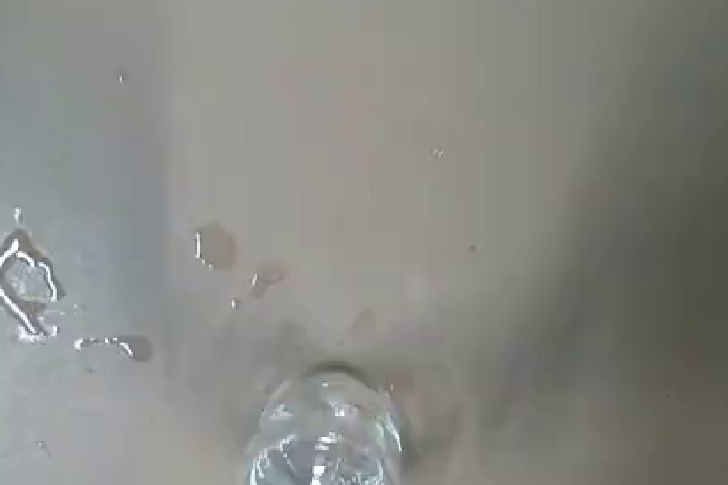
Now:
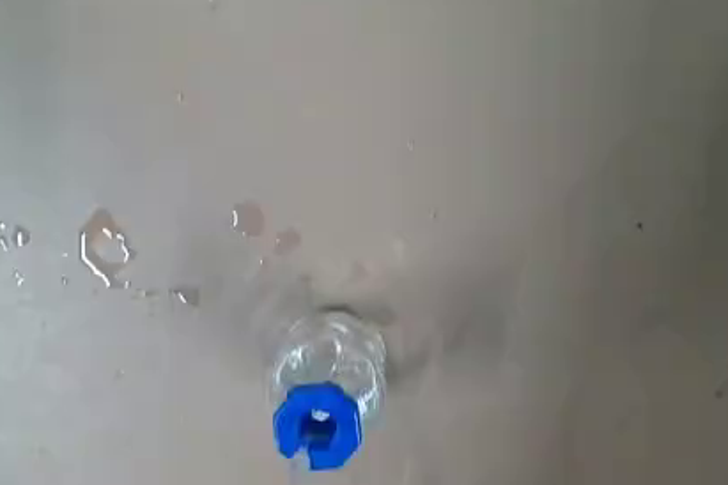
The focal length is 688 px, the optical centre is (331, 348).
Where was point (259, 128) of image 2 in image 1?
[230, 122]
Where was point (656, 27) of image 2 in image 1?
out of view
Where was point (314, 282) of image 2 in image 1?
[304, 332]
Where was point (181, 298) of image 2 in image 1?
[127, 350]
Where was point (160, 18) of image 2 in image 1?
out of view
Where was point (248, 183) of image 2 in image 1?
[216, 198]
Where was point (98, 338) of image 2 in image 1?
[18, 399]
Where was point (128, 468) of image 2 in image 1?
out of view
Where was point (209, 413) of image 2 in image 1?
out of view
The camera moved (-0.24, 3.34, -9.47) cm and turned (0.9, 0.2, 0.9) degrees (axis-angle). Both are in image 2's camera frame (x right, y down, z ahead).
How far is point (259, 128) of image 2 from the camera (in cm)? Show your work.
Same point in image 1: (230, 122)
Lens distortion: small
Without the rotation = (230, 122) rotated by (-0.9, -0.2, -0.9) degrees = (225, 135)
Parallax in x = 225 - 259 = -34 px
Pixels from centre = 225 - 331 = -106 px
Depth = (focal length * move right - pixels from centre * move ahead) / parallax = (688 * (-0.24) - (-106) * (-9.47)) / (-34) = (-165.12 - 1003.82) / (-34) = -1168.94 / (-34) = 34.4 cm
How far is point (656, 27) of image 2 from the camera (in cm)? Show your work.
Same point in image 1: out of view, so can't triangulate
Depth by eye: about 32.0 cm
